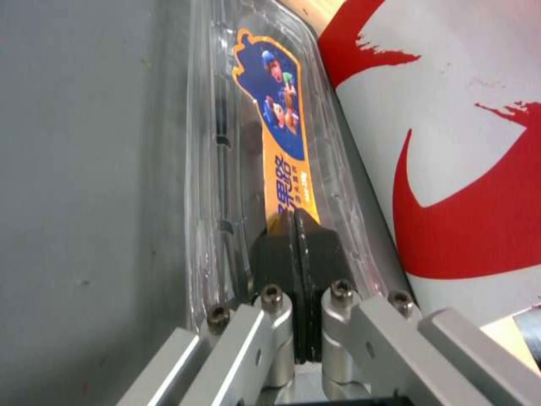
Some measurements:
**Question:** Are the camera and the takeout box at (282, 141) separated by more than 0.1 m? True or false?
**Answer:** true

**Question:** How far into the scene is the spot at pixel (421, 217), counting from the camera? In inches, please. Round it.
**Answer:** around 9 in

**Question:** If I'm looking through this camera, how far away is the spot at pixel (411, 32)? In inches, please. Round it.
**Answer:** around 10 in

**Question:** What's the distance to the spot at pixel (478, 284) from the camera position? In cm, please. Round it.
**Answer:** around 21 cm

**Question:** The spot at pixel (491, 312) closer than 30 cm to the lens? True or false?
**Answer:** true

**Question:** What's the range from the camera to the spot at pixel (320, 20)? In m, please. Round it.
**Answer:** around 0.36 m

